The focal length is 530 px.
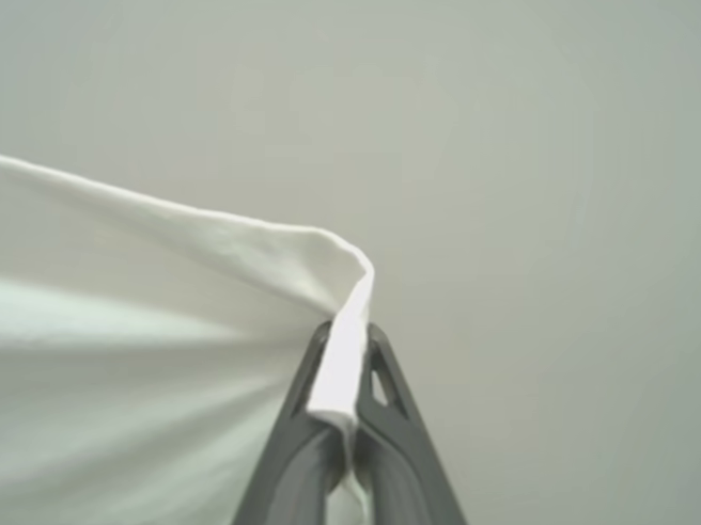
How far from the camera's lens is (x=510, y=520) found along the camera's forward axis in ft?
1.741

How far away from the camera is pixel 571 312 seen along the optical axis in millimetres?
458

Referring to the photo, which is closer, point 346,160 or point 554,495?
point 346,160

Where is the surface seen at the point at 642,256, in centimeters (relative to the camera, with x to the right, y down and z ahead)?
(24.1, -0.4, 43.7)

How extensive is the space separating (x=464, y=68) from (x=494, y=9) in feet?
0.151

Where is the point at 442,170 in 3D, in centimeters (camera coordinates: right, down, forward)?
(7.6, -7.6, 43.8)

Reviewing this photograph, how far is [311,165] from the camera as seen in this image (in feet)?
1.473

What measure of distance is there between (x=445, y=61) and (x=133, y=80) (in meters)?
0.260

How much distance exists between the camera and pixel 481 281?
0.459 metres

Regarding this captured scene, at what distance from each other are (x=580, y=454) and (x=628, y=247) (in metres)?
0.206

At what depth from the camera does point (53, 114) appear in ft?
1.510

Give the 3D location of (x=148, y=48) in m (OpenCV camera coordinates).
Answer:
(-0.168, -0.178, 0.437)

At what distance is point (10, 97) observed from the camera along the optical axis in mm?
460

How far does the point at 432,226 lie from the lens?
0.451 m

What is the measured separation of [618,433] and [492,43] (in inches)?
14.39

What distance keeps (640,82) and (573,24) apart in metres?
0.068

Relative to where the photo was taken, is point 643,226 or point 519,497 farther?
point 519,497

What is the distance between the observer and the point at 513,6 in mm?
400

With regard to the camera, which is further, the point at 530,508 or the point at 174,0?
the point at 530,508

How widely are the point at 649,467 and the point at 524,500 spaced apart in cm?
12.1

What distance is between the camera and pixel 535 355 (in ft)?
1.553
